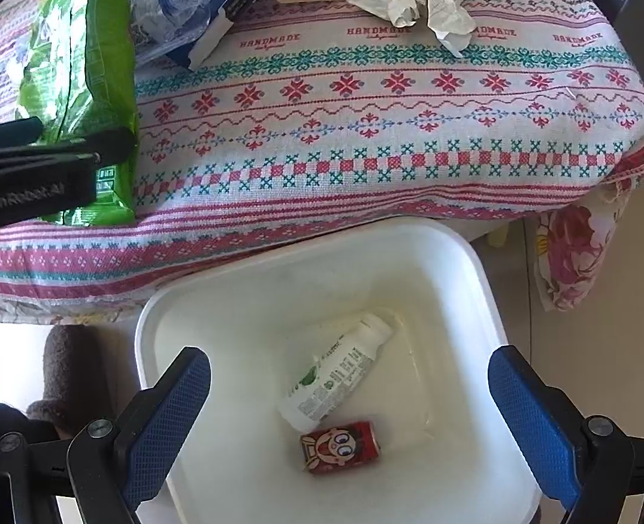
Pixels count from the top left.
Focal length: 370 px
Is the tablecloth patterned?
Yes, it has rows of decorative patterns.
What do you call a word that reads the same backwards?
A palindrome
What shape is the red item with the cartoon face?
Cylindrical
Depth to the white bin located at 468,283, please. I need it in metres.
approx. 0.207 metres
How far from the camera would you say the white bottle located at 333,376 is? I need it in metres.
approx. 0.403 metres
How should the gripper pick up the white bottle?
Grip gently across its narrow sides.
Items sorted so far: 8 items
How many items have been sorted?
8 items have been sorted so far.
